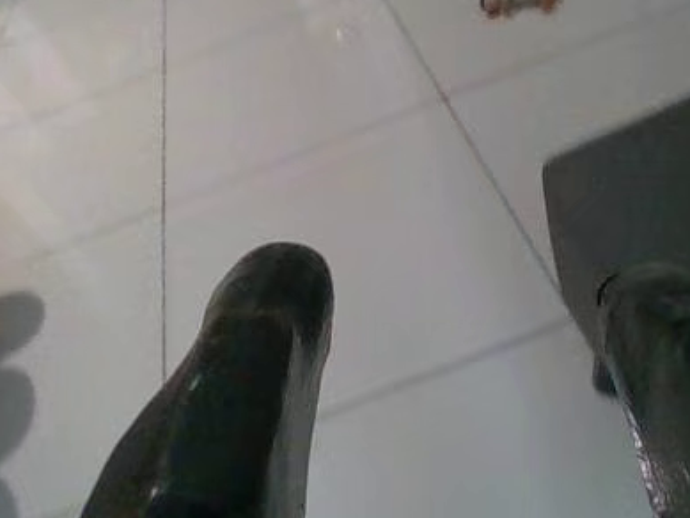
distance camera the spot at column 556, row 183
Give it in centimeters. 60.1 cm.
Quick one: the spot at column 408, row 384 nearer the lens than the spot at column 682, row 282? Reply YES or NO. NO.
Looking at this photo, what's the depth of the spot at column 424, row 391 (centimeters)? 92.3 cm.
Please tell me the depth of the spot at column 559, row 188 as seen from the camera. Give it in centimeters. 59.4 cm.
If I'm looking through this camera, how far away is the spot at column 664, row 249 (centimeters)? 48.6 cm.
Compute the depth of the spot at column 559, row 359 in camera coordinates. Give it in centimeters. 88.9 cm.
